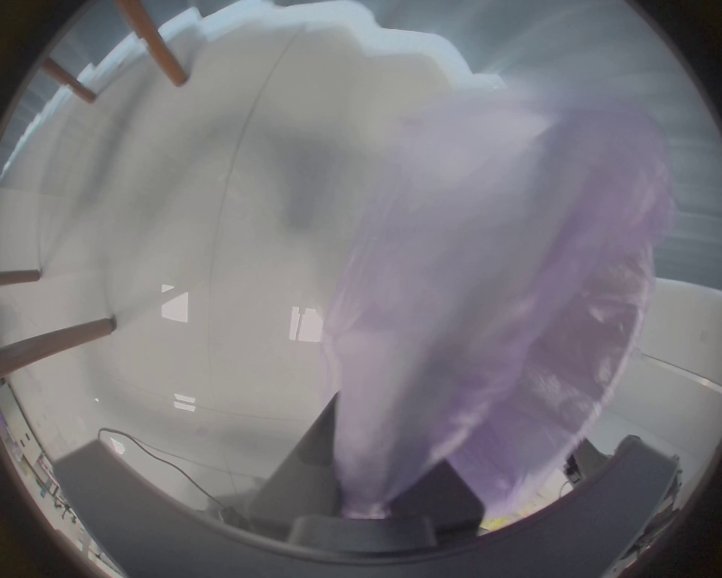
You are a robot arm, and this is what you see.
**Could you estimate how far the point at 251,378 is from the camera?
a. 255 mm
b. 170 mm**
a

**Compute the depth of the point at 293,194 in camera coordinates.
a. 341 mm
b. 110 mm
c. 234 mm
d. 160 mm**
c

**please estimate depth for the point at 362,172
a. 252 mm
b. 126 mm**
a

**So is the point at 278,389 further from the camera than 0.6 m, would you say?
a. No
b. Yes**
a

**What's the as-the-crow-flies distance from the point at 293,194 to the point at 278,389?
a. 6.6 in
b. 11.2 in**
b

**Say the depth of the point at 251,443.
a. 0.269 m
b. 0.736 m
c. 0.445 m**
a

